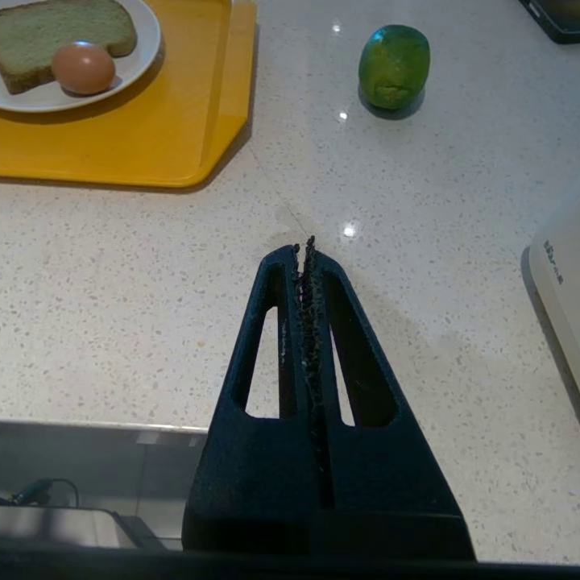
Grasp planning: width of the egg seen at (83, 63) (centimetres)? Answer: 5.5
